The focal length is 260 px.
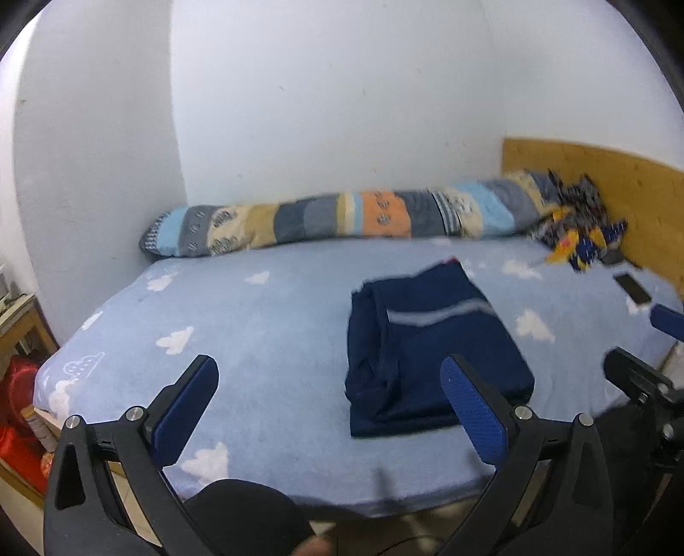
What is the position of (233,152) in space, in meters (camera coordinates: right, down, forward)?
(-0.497, -0.662, 1.193)

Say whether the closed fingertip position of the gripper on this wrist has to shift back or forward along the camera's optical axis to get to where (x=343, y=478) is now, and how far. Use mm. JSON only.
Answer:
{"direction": "forward", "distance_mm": 97}

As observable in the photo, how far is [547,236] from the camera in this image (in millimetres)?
690

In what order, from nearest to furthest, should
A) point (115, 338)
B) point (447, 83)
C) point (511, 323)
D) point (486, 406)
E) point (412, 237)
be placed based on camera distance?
point (486, 406), point (511, 323), point (115, 338), point (412, 237), point (447, 83)

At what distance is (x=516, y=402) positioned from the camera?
241 millimetres

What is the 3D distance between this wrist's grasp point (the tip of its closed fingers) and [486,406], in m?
0.082

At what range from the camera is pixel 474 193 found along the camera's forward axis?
2.770ft

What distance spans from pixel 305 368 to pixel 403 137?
1.244m

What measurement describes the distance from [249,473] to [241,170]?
4.376 feet

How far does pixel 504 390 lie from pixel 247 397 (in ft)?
1.127

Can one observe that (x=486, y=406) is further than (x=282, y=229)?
No

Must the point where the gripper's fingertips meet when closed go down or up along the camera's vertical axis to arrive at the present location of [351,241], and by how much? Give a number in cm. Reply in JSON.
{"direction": "up", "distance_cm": 16.1}

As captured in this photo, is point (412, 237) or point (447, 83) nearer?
point (412, 237)

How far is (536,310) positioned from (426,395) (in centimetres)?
35.4

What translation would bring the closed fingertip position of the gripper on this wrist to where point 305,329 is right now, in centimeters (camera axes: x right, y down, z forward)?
(-4.4, 5.7, 34.6)

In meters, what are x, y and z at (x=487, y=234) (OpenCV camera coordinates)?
(0.544, -0.155, 0.781)

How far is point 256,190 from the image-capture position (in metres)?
1.294

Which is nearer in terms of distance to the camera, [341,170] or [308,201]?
[308,201]

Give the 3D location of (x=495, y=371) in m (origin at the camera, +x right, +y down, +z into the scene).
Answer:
(0.216, 0.120, 0.277)

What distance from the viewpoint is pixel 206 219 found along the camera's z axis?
888 mm

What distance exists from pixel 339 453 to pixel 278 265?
0.572 metres

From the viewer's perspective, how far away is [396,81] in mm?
1032

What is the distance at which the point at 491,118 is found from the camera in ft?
3.556

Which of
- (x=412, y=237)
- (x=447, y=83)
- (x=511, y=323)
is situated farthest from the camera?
(x=447, y=83)

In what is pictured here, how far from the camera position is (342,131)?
46.02 inches

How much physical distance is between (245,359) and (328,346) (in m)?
0.142

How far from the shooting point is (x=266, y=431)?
0.941 feet
